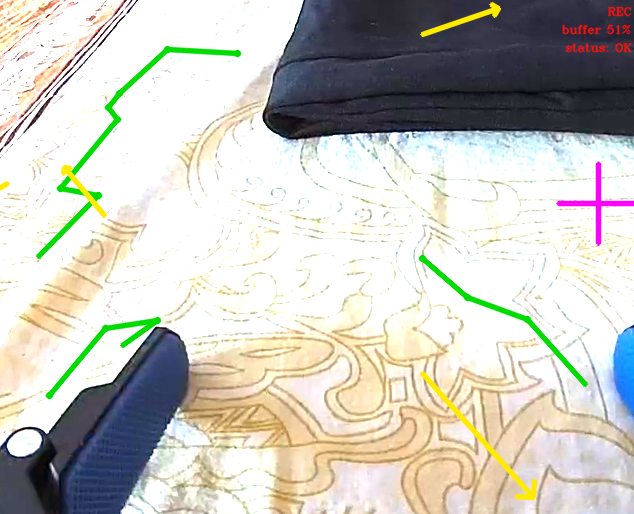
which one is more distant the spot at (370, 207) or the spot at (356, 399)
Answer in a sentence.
Of the two, the spot at (370, 207) and the spot at (356, 399), the farther is the spot at (370, 207).
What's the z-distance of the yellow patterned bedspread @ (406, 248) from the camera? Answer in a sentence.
The scene depth at the yellow patterned bedspread @ (406, 248) is 141 mm.
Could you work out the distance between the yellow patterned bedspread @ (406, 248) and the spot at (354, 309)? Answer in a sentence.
The segment joining the yellow patterned bedspread @ (406, 248) and the spot at (354, 309) has a length of 24 mm.
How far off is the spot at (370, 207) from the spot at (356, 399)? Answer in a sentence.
The straight-line distance between the spot at (356, 399) and the spot at (370, 207) is 64 mm.
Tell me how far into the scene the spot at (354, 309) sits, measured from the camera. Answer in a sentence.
From the viewpoint of this photo, the spot at (354, 309) is 131 mm away.
